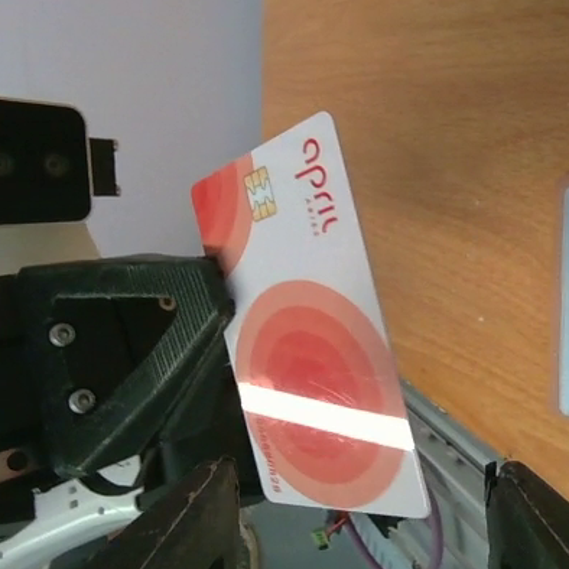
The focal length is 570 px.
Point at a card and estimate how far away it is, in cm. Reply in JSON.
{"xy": [312, 358], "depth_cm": 12.7}
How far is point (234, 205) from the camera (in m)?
0.135
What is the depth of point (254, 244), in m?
0.133
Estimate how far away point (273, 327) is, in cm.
13.3
